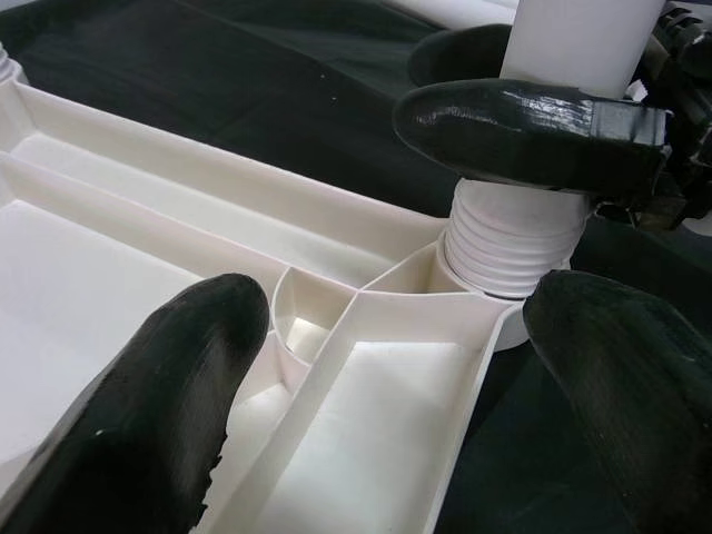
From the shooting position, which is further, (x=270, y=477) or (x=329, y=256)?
(x=329, y=256)

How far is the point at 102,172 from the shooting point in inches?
12.06

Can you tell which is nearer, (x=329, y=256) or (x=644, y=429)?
(x=644, y=429)

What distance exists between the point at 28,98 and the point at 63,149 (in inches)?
1.47

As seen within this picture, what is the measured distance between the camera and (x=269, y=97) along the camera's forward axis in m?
0.419

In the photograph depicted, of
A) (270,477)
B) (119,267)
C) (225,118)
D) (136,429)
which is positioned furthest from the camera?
(225,118)

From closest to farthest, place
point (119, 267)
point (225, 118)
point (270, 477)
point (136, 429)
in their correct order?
1. point (136, 429)
2. point (270, 477)
3. point (119, 267)
4. point (225, 118)

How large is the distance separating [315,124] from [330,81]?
81 millimetres

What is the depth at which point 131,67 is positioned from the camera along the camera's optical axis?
1.490 ft

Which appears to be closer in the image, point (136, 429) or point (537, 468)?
point (136, 429)

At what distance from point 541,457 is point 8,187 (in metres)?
0.330

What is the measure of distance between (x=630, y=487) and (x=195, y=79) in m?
0.476

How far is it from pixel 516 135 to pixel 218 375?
85 mm

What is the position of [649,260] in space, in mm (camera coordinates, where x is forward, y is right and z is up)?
(278, 179, 1)

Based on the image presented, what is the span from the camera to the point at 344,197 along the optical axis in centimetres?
24.8

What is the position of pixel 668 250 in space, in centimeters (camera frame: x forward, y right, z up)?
(28.4, 19.5, 0.8)

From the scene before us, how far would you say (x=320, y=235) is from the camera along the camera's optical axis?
27.0 cm

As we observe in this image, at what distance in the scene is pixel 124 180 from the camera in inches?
11.90

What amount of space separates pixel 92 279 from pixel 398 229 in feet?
0.545

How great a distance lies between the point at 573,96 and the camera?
0.357 feet

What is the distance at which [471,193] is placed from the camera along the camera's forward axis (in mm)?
178

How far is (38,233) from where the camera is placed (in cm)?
26.0

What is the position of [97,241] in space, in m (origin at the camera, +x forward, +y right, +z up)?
(0.257, -0.152, 0.012)
